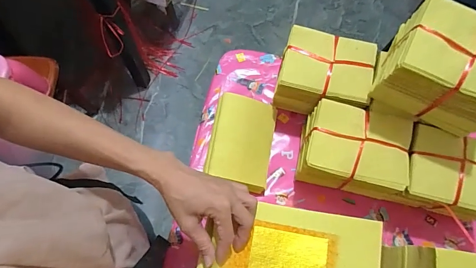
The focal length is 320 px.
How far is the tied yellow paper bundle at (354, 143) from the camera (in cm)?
57.8
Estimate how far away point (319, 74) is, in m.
0.557
